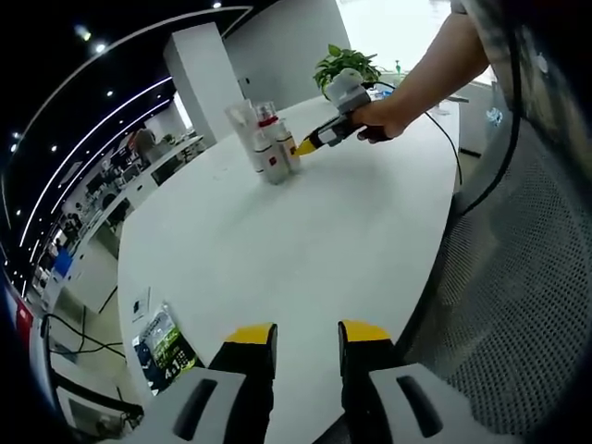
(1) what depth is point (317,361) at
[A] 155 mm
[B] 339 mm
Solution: [A] 155 mm
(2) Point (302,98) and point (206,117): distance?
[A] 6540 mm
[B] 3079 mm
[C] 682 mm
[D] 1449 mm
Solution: [D] 1449 mm
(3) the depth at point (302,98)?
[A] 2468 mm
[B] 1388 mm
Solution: [A] 2468 mm
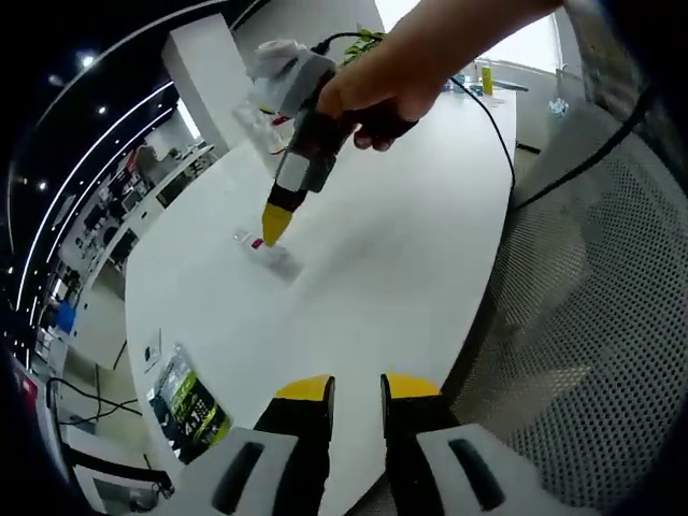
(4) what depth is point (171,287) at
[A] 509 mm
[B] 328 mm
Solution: [B] 328 mm
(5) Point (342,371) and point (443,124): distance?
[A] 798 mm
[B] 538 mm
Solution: [B] 538 mm
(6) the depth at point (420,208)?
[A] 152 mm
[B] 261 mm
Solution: [B] 261 mm
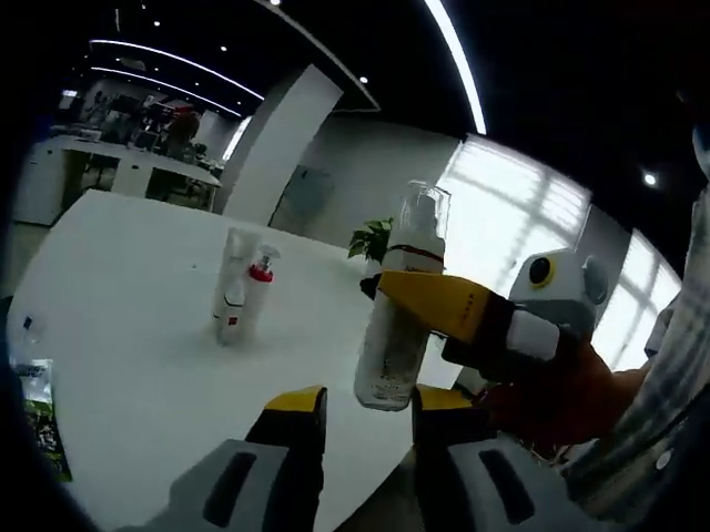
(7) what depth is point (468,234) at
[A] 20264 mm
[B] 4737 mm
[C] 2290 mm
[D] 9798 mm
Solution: [C] 2290 mm
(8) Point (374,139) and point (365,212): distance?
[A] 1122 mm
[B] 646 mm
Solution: [A] 1122 mm
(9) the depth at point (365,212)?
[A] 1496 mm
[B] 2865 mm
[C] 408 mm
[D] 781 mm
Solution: [B] 2865 mm
